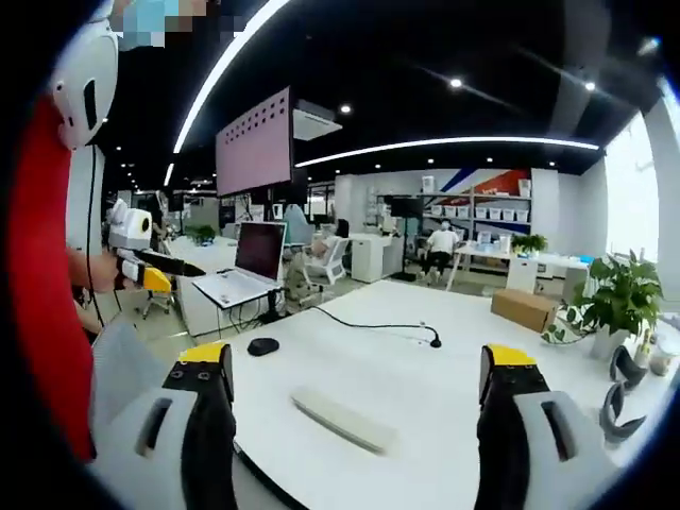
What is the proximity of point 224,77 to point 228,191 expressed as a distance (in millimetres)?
2284

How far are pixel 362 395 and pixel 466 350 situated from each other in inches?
14.75

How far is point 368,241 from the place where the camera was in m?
3.987

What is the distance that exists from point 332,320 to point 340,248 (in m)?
1.906

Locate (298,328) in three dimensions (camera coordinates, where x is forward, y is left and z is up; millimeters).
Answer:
(746, 190, -287)

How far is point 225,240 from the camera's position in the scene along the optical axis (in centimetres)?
311.3

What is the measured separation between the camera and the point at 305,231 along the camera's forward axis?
3.723 m

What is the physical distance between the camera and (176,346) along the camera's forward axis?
1449 millimetres

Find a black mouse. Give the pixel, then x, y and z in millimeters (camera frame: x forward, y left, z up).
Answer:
(262,346), at (571, 257, -287)

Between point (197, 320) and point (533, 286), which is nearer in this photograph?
point (197, 320)

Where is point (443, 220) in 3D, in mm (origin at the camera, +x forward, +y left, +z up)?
(5679, -2479, 739)

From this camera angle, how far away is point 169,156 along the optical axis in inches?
140.20

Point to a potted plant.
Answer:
(615, 305)

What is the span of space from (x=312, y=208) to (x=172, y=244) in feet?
14.690

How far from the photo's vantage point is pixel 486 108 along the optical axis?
8.577ft

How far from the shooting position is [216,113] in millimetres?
2616

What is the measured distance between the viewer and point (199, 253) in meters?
2.058

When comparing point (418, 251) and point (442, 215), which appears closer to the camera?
point (418, 251)

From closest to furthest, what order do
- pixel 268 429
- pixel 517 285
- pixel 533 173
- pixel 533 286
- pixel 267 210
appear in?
1. pixel 268 429
2. pixel 267 210
3. pixel 533 286
4. pixel 517 285
5. pixel 533 173
